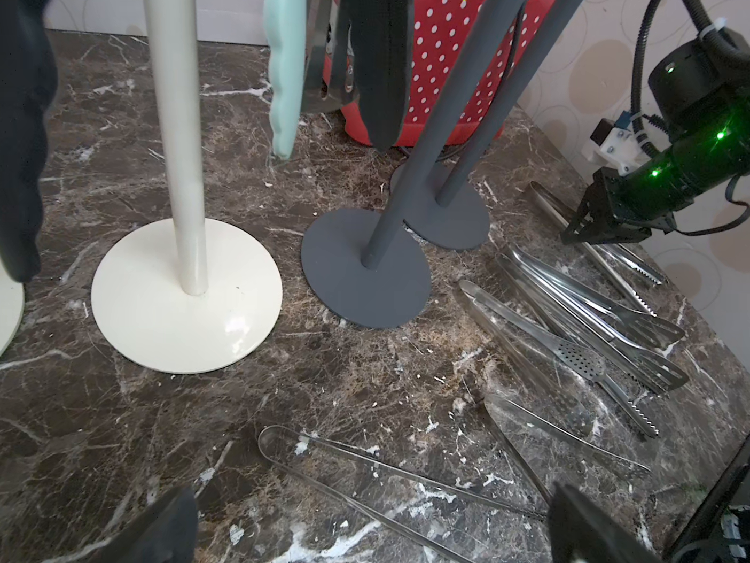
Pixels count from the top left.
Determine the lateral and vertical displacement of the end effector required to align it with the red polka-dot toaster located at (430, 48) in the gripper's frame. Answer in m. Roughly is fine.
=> It's 0.06 metres right and 0.14 metres up.
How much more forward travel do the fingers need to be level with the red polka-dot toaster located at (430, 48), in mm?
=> About 393 millimetres, forward only.
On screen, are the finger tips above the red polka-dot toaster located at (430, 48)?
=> No.
